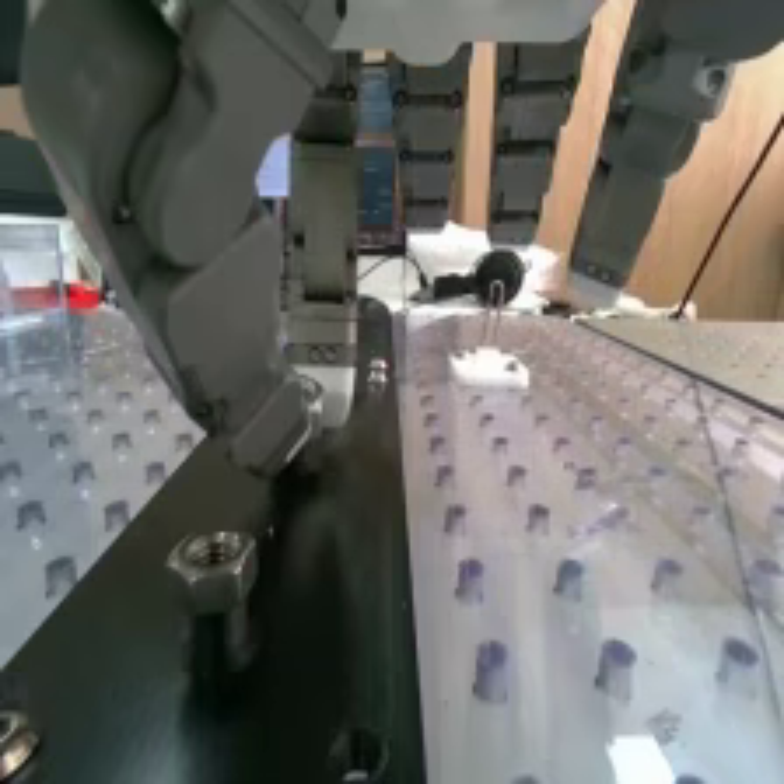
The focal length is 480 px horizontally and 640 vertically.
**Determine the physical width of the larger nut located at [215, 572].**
Maybe 13 mm.

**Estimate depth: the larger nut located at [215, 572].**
The larger nut located at [215, 572] sits about 76 mm away.

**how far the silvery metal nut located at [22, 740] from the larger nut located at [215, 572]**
I get 30 mm.

